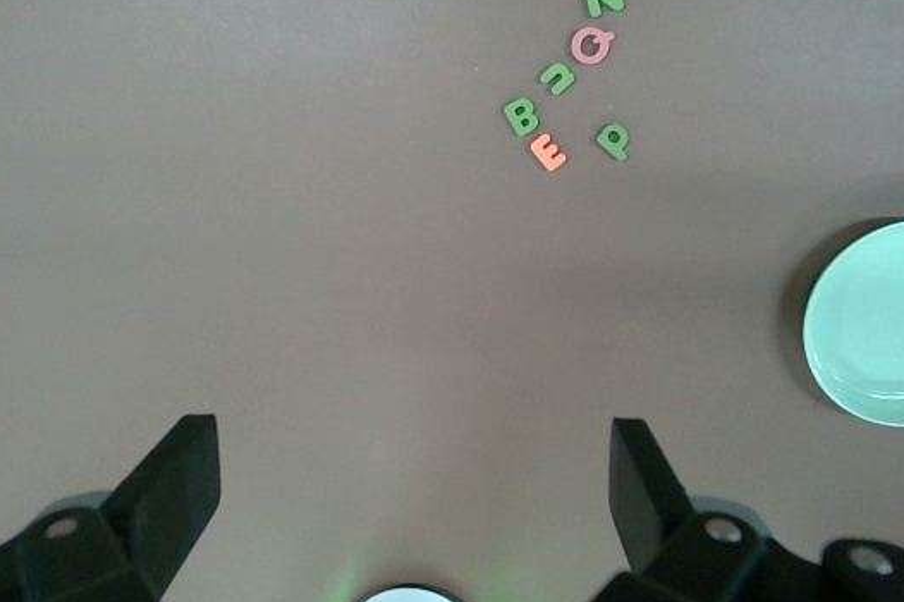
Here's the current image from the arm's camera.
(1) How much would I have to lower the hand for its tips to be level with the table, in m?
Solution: The tips are 0.473 meters up.
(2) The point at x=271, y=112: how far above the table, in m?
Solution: It's 0.000 meters up.
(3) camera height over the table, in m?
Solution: It's 0.622 meters up.
